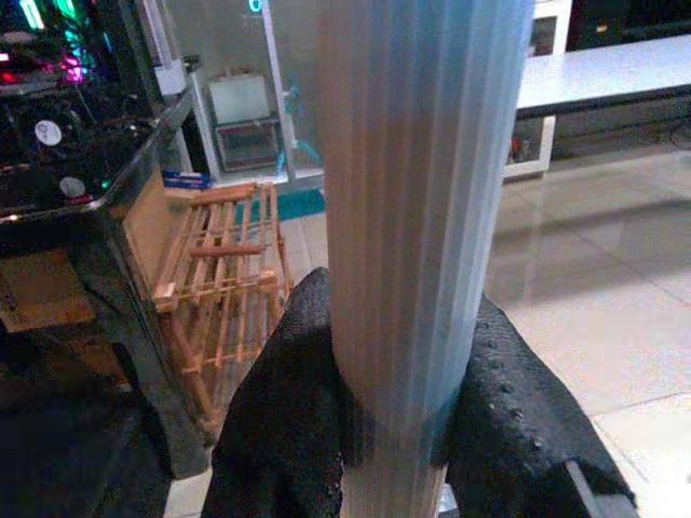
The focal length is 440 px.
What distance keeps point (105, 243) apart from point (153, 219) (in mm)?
340

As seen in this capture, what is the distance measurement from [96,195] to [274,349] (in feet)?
2.577

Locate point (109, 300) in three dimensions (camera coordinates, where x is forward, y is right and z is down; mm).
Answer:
(778, -424, 81)

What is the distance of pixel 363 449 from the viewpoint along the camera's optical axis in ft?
0.240

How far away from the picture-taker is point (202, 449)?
990 millimetres

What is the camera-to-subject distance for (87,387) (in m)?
0.942

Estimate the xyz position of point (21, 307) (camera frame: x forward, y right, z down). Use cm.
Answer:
(81.2, -60.7, 9.8)

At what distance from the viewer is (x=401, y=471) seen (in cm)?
7.7

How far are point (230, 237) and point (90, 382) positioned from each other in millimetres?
438

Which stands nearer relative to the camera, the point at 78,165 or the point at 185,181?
the point at 78,165

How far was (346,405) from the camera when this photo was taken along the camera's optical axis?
6.7 centimetres

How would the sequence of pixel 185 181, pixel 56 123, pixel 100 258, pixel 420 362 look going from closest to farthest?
1. pixel 420 362
2. pixel 100 258
3. pixel 56 123
4. pixel 185 181

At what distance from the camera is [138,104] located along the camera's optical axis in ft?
3.694

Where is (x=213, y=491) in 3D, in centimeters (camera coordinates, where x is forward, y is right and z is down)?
(6.1, -1.9, 3.3)

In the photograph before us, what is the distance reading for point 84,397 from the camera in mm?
920

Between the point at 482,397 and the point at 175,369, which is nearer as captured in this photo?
the point at 482,397

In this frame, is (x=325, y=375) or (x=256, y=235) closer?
(x=325, y=375)

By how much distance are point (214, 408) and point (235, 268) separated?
34.0cm

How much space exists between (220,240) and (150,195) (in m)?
0.194

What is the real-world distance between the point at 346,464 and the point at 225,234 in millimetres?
1042

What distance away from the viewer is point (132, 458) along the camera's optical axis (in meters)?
0.860

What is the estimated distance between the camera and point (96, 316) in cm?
79.0

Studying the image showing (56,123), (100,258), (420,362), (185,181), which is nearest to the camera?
(420,362)
